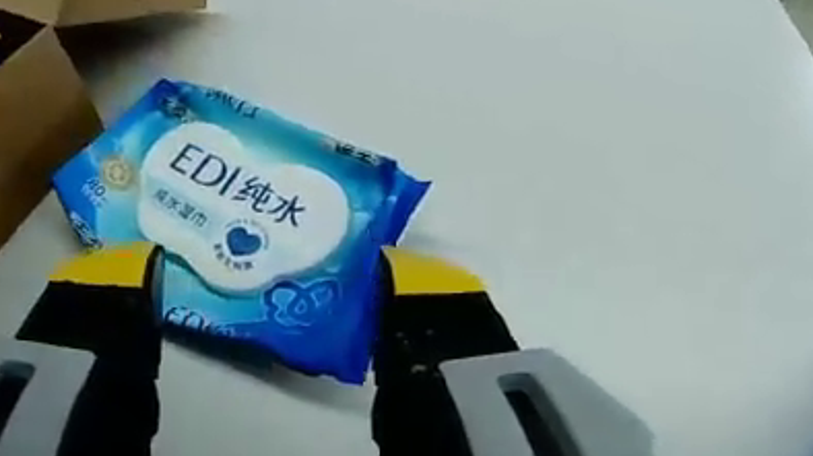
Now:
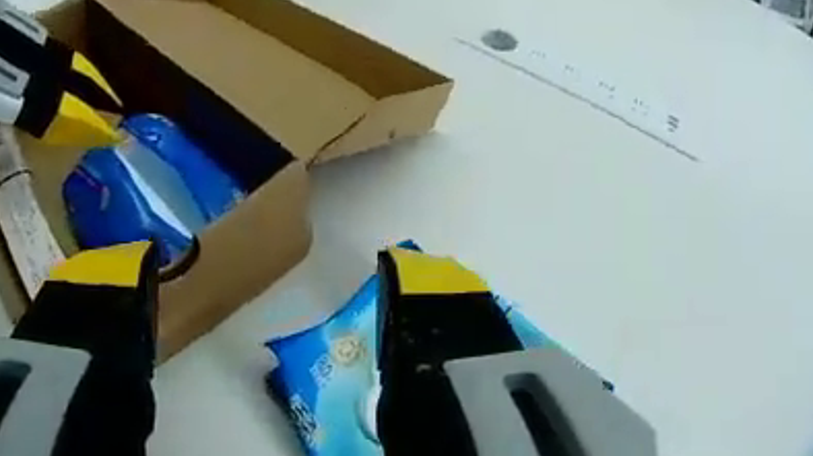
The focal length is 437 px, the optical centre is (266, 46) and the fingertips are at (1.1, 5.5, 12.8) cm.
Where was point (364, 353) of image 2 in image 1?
[136, 177]
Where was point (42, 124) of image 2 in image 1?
out of view
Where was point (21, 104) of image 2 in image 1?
out of view
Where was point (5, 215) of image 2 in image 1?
out of view
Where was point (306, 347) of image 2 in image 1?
[74, 170]
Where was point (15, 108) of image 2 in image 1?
out of view
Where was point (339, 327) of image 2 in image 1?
[103, 149]
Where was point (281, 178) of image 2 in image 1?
[37, 41]
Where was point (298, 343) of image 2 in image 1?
[66, 167]
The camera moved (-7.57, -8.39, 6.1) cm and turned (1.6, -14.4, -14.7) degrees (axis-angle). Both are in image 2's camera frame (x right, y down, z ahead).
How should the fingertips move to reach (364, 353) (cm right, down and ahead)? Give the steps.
In image 1: (136, 177)
Lens distortion: too large to triangulate
Depth by eye ≈ 16.4 cm
Right of the camera ≈ 4.6 cm
Down from the camera ≈ 14.4 cm
From the fingertips = (right, down, depth) - fingertips = (4.6, 14.4, 16.4) - (1.1, 5.5, 12.8) = (3.5, 8.9, 3.6) cm
Would closing now pinch that exact spot? no
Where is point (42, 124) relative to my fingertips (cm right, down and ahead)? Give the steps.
In image 1: out of view, so can't triangulate
Depth by eye ≈ 21.9 cm
Right of the camera ≈ -12.6 cm
Down from the camera ≈ 4.4 cm
From the fingertips = (right, down, depth) - fingertips = (-12.6, 4.4, 21.9) - (1.1, 5.5, 12.8) = (-13.7, -1.1, 9.1) cm
Would closing now pinch that exact spot? no
